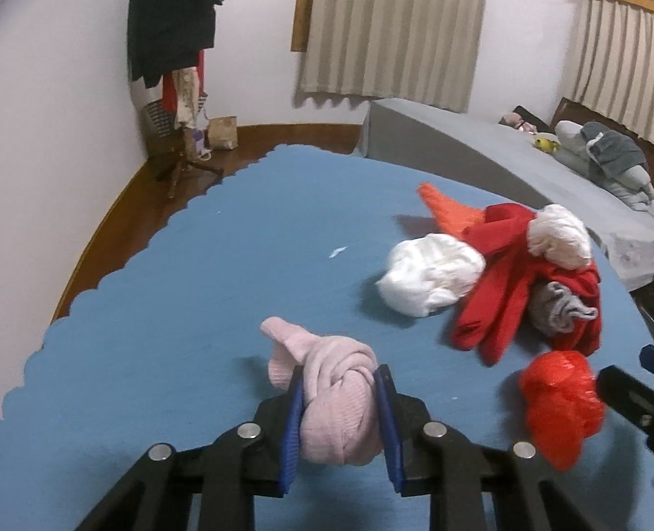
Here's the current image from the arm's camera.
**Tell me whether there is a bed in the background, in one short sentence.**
Yes, there is a bed in the background.

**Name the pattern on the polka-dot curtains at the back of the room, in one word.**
Striped

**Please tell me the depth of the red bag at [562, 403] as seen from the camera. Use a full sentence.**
As far as I can tell, the red bag at [562, 403] is 0.107 m from the camera.

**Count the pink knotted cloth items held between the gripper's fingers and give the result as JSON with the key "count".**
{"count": 1}

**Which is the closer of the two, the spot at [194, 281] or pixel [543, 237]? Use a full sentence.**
When the spot at [194, 281] and pixel [543, 237] are compared by distance to the camera, the closer is pixel [543, 237].

